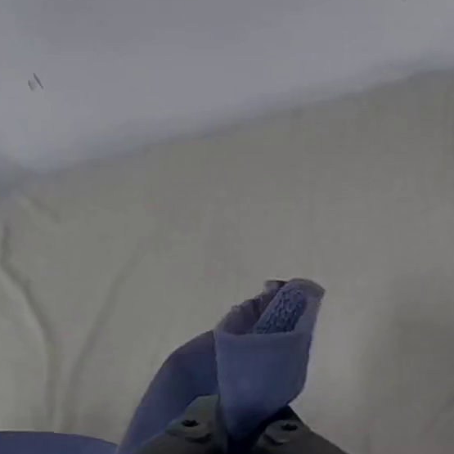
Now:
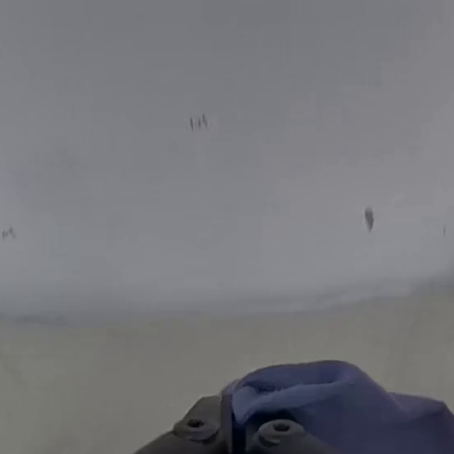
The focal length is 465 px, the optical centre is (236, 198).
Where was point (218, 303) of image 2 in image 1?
[255, 108]
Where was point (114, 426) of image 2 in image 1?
[151, 233]
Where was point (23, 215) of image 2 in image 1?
[43, 59]
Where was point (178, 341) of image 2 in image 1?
[215, 146]
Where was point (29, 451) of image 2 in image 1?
[65, 277]
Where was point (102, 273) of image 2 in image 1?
[132, 100]
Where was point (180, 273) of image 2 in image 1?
[211, 82]
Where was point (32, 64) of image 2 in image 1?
out of view
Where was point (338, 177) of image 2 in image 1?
out of view
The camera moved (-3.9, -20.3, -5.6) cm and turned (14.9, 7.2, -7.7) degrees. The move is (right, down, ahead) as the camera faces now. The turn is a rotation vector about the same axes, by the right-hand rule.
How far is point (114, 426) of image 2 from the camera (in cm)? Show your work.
Match in image 1: (151, 233)
Lens distortion: too large to triangulate
Depth ~ 82.6 cm
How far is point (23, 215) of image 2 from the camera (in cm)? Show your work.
Match in image 1: (43, 59)
Lens distortion: too large to triangulate
Depth ~ 122.5 cm
